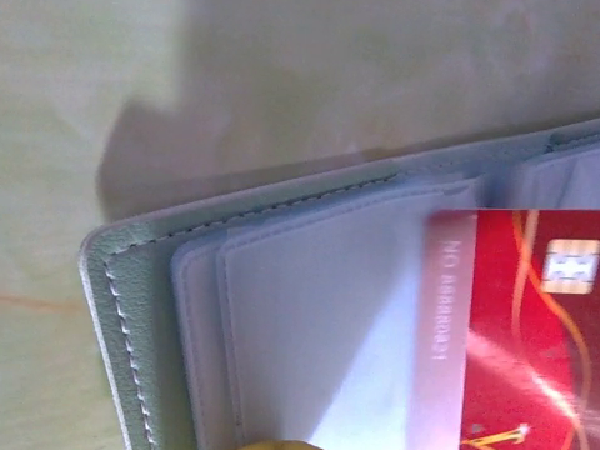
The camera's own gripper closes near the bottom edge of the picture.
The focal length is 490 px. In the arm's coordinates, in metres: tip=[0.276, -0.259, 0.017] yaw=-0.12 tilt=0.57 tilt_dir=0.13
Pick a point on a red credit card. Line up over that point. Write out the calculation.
Red credit card: at (548, 384)
Where the gripper would land: (278, 436)
Gap right in the image ~ 0.054 m
Gap up in the image ~ 0.005 m
Image right, in the arm's axes = (cos(yaw), sin(yaw)) = (cos(-0.12), sin(-0.12)) = (0.993, -0.120)
Image up, in the arm's axes = (-sin(yaw), cos(yaw)) = (0.120, 0.993)
Move = gap right * image right + gap up * image up = 0.054 * (0.993, -0.120) + 0.005 * (0.120, 0.993) = (0.054, -0.002) m
Goal = tip + move = (0.276, -0.259) + (0.054, -0.002) = (0.330, -0.261) m
Length of the move = sqrt(0.054**2 + (-0.002)**2) = 0.054 m
Lined up before the move (within 0.02 m)? 0.054 >= 0.02, so no
